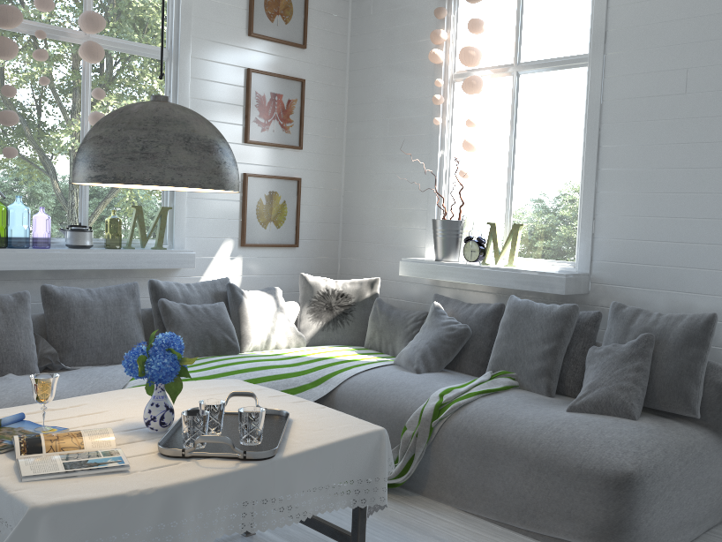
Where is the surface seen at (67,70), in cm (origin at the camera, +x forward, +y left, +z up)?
(529, 195, 134)

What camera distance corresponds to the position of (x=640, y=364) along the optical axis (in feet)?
13.6

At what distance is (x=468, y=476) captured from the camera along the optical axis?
4.09 meters

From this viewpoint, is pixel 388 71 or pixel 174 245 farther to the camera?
pixel 388 71

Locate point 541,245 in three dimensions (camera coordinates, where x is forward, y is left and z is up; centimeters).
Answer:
(546, -127, 18)

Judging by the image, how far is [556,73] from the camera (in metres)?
5.35

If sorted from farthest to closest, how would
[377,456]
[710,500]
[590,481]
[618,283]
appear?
[618,283]
[710,500]
[590,481]
[377,456]

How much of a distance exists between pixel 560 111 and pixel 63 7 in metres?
3.39

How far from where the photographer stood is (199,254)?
6000 mm

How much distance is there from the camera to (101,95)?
17.2ft

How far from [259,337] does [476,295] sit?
162 centimetres

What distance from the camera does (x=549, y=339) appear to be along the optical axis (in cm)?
460

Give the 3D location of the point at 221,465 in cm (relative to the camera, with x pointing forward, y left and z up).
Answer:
(251, 44, -62)

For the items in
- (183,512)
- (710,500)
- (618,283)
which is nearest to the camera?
(183,512)

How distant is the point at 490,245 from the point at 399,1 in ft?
7.37

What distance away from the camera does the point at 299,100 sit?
21.3 feet

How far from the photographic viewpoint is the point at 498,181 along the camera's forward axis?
5729 mm

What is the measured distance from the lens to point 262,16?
6.18 metres

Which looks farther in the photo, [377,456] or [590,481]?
[590,481]

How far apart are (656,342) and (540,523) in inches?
48.4

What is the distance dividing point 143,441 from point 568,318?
274 cm

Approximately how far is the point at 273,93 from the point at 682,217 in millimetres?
3311

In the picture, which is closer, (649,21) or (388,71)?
(649,21)
